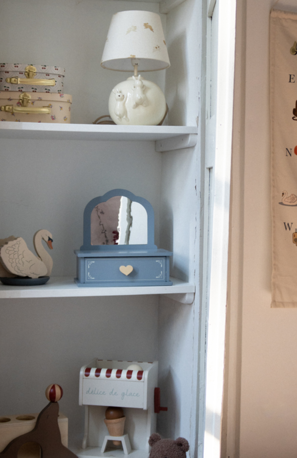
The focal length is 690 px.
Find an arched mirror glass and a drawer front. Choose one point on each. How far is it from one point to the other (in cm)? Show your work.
Arched mirror glass: at (119, 222), depth ~ 186.3 cm
Drawer front: at (115, 274), depth ~ 178.9 cm
Offset across the image ~ 13.4 cm
Depth offset = 186.3 - 178.9 = 7.4 cm
Distance = sqrt(offset across the image**2 + depth offset**2) = sqrt(13.4**2 + 7.4**2) = 15.3 cm
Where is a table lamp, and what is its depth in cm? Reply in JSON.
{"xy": [135, 57], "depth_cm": 176.1}
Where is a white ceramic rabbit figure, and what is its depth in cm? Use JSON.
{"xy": [120, 105], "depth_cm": 179.3}
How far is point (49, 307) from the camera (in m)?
1.974
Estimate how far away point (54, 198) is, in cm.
196.9
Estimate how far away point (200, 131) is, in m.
1.768
